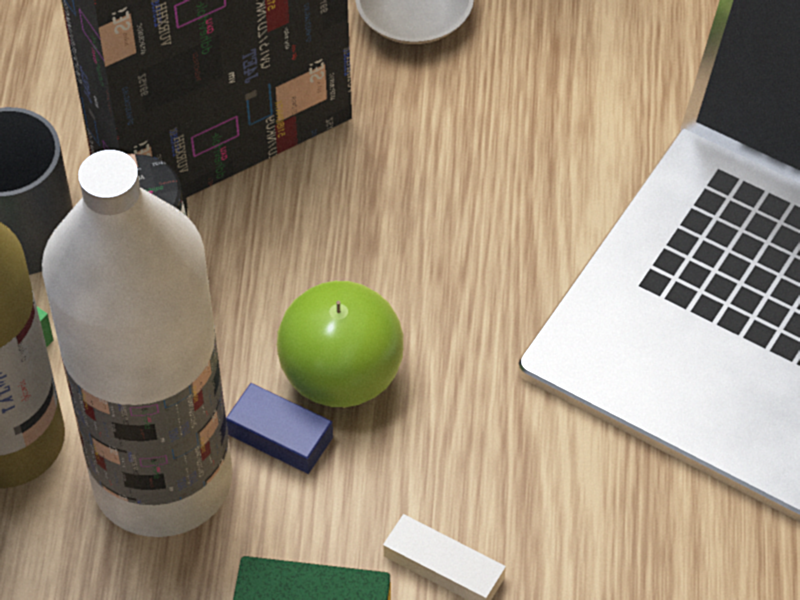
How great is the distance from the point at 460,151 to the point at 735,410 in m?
0.272

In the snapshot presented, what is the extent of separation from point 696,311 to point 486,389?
0.145 m

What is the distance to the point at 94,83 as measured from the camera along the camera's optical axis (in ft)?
4.930

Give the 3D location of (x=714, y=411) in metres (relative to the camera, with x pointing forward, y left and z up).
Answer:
(1.495, -0.197, -0.070)

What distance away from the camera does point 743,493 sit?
1.476 meters

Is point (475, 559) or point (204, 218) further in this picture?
point (204, 218)

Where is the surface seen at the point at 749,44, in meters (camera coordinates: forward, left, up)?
(1.561, -0.228, 0.167)

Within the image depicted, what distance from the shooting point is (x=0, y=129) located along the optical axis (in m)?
1.549

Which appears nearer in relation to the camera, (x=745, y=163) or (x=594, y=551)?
(x=594, y=551)

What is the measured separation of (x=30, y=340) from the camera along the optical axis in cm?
138.5

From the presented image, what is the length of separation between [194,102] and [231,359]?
0.545 ft

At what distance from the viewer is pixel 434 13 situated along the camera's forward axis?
1688 mm

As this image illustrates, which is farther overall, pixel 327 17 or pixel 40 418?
pixel 327 17

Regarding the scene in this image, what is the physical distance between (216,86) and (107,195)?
32.3 centimetres

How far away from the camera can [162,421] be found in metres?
1.353

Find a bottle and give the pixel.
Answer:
[139,352]

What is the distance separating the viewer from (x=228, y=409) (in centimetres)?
151.2

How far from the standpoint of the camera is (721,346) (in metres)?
1.522
